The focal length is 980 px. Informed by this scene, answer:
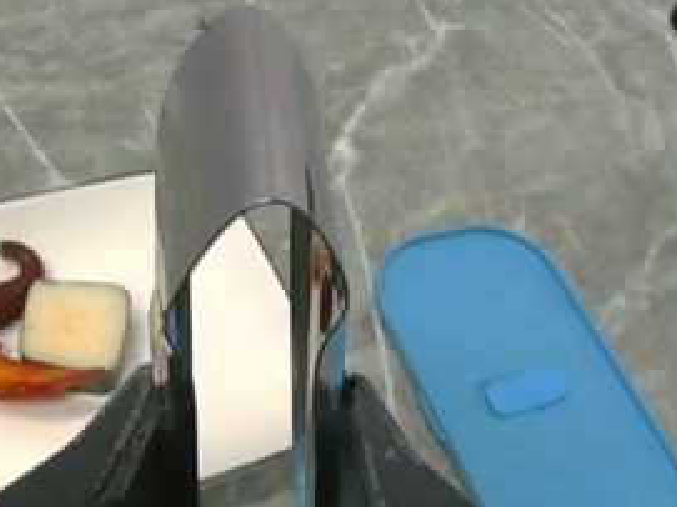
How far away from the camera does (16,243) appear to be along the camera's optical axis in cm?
42.2

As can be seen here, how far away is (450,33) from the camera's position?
62.6cm

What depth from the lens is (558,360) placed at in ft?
1.554

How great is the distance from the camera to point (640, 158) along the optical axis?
1.951ft

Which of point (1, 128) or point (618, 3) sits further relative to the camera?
point (618, 3)

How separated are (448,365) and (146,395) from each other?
0.342 meters

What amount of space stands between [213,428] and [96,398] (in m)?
0.050

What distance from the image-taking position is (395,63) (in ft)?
1.953

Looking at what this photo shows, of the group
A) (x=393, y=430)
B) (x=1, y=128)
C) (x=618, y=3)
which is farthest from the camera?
(x=618, y=3)

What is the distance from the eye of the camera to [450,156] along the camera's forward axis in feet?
1.825

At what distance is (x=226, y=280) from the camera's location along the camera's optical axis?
43.7 cm

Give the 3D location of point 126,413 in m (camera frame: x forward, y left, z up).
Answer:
(0.119, 0.026, -0.020)

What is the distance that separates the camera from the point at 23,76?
1.694 ft

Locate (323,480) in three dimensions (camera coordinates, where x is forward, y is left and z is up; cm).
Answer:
(13.3, 0.2, -3.1)

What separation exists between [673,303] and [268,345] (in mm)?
235

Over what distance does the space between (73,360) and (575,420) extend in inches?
9.00

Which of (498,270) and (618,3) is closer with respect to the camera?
(498,270)

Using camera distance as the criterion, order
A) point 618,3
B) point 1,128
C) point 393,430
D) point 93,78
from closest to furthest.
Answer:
point 393,430
point 1,128
point 93,78
point 618,3

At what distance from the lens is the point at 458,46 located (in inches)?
24.44

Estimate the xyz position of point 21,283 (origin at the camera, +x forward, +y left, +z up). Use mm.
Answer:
(410, 135, -13)

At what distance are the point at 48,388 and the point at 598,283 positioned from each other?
0.957 ft

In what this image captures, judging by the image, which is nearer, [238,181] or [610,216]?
[238,181]

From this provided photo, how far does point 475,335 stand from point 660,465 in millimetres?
102
